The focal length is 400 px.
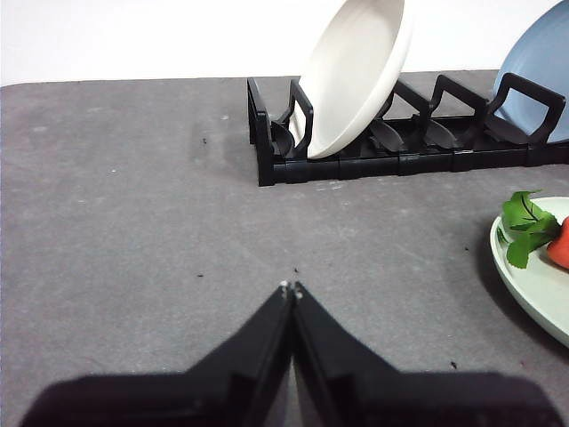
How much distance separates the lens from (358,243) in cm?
34.2

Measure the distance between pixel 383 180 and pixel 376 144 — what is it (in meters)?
0.07

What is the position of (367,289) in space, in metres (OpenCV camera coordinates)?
(0.057, 0.056, 0.298)

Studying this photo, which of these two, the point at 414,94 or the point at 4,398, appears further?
the point at 414,94

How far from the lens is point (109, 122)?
54.1cm

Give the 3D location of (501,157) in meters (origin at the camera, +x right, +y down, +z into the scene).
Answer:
(0.236, -0.063, 0.455)

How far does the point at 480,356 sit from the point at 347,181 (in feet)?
0.73

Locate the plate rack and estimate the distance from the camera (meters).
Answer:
(400, 151), 0.445 meters

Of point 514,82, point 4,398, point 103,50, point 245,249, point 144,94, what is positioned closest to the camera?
point 4,398

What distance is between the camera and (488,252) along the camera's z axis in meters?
0.34

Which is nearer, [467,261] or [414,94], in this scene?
[467,261]

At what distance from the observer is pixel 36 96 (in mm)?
619

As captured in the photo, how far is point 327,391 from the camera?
0.07 metres

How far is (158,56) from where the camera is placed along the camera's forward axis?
0.69 meters

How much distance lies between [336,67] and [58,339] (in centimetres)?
39.2

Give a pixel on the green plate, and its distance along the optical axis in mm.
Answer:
(533, 285), 302 mm

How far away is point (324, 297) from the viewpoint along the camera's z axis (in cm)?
29.1

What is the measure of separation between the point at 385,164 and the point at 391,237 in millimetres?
114

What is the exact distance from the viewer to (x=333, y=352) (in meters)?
0.09
